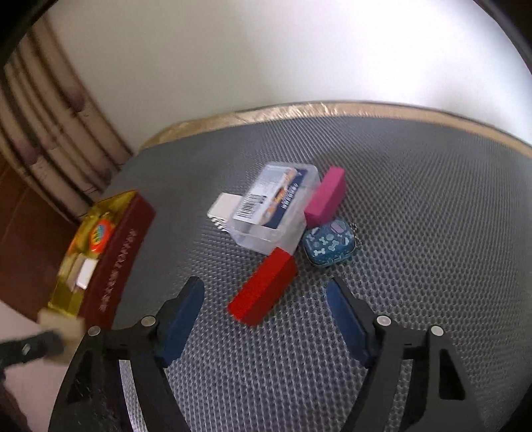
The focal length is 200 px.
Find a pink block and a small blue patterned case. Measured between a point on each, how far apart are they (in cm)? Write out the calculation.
Pink block: pixel (320, 210), depth ≈ 14.5 cm
Small blue patterned case: pixel (329, 243), depth ≈ 13.5 cm
Difference across the image ≈ 2.4 cm
Depth difference = 14.5 − 13.5 = 1.0 cm
Straight-line distance = √(difference across the image² + depth difference²) = √(2.4² + 1.0²) = 2.6 cm
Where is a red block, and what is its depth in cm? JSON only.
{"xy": [274, 275], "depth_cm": 12.8}
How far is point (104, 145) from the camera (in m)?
0.56
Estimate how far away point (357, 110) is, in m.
0.25
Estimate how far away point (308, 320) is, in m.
0.12
